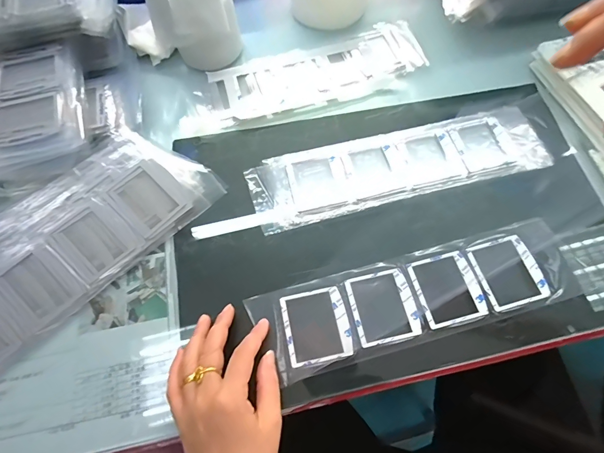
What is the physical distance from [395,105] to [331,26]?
0.164 metres

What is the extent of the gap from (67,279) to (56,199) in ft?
0.287

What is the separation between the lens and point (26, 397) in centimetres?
32.6

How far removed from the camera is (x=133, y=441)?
1.025 feet

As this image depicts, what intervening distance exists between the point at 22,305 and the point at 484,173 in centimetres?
49.7

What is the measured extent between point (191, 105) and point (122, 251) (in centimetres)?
20.7

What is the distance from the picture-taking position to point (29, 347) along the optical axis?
0.339 metres

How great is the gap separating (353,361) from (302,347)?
0.158 feet

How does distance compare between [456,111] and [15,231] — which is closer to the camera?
[15,231]

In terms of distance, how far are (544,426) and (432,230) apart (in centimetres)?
32.5

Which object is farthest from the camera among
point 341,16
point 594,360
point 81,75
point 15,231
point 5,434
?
point 594,360

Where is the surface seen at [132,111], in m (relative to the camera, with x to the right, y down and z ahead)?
(-0.202, -0.137, 0.418)

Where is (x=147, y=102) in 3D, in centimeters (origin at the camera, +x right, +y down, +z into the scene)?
(-20.4, -16.5, 46.4)

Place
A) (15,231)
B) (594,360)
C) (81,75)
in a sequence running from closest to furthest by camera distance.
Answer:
(15,231) < (81,75) < (594,360)

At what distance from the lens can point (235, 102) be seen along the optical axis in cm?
45.0

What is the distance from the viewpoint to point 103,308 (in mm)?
357

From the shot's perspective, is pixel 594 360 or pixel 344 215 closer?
pixel 344 215

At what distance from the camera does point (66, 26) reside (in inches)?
16.35

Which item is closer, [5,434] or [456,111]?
[5,434]

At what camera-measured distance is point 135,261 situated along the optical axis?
1.225 ft

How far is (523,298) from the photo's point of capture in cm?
33.8

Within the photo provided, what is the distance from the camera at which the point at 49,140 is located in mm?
366

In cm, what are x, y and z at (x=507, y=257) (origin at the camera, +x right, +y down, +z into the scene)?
(20.8, 3.2, 35.4)
